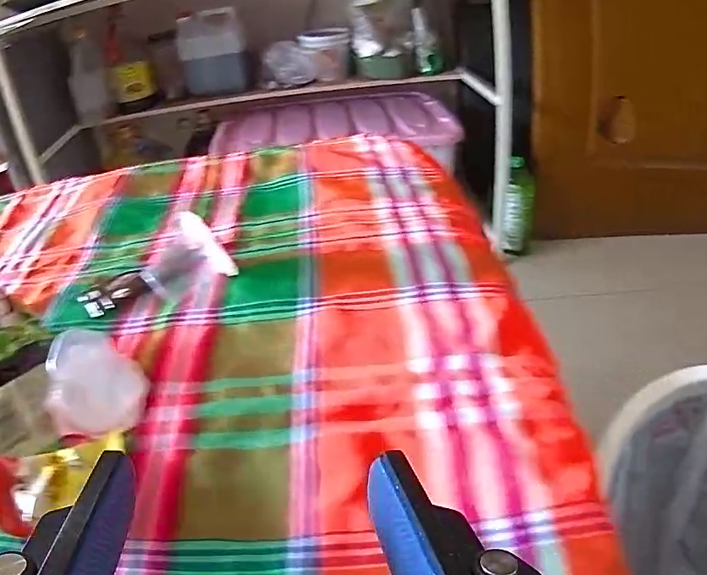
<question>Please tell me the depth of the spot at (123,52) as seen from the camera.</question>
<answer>~1.096 m</answer>
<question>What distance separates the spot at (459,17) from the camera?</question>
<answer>~1.216 m</answer>
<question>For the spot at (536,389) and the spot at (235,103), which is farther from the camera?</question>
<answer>The spot at (235,103)</answer>
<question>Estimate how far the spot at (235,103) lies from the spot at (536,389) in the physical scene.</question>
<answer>~1.200 m</answer>
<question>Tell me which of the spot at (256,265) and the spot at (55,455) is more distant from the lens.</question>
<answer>The spot at (256,265)</answer>
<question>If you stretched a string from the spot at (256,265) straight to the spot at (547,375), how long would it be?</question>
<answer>~0.177 m</answer>
